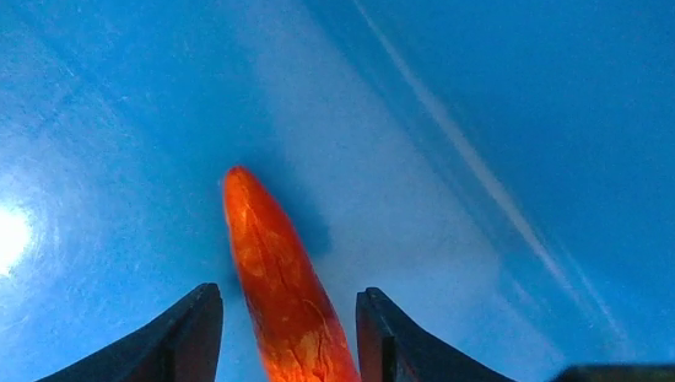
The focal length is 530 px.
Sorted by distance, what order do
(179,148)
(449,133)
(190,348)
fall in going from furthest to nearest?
(449,133) → (179,148) → (190,348)

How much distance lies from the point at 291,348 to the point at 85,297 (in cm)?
6.0

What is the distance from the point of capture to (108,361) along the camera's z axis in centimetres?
8.7

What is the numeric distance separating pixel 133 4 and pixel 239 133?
1.58 inches

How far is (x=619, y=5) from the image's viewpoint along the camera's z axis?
16.3cm

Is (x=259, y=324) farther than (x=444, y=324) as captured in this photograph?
No

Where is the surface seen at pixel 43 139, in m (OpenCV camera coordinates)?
(-0.073, -0.013, 0.129)

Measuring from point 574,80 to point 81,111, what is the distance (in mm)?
142

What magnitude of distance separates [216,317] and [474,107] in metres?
0.096

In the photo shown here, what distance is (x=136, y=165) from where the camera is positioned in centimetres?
13.8

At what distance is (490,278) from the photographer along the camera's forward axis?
18.7cm

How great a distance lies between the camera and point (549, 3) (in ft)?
0.513

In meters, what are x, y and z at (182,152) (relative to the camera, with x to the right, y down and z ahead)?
(-0.042, -0.010, 0.141)

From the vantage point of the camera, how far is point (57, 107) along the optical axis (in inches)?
5.03

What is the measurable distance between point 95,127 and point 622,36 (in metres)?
0.154

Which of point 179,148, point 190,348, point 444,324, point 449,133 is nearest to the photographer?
point 190,348

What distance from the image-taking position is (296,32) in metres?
0.140

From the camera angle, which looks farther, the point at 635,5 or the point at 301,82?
the point at 635,5

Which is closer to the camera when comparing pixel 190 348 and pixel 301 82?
pixel 190 348

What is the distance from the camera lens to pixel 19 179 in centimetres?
13.0

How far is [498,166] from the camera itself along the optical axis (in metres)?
0.172

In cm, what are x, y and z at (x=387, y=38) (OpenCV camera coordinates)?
(1.3, -4.1, 14.7)
